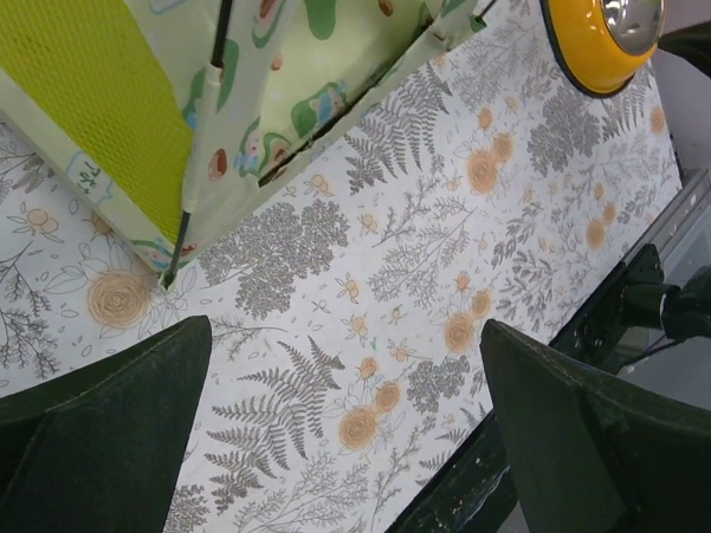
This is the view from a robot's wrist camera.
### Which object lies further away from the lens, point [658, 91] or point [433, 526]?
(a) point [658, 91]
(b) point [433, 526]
(a)

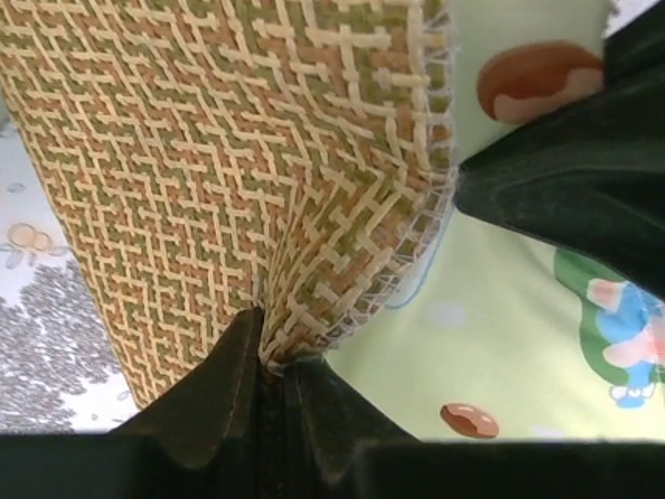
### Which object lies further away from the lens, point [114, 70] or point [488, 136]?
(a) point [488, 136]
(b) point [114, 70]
(b)

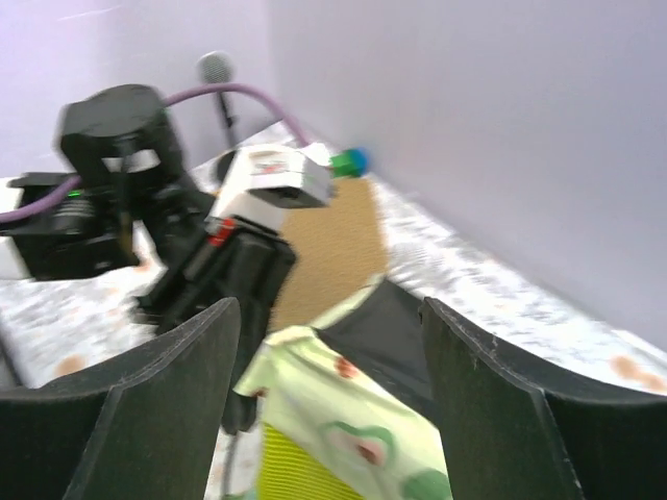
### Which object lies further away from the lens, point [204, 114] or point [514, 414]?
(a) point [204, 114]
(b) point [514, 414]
(a)

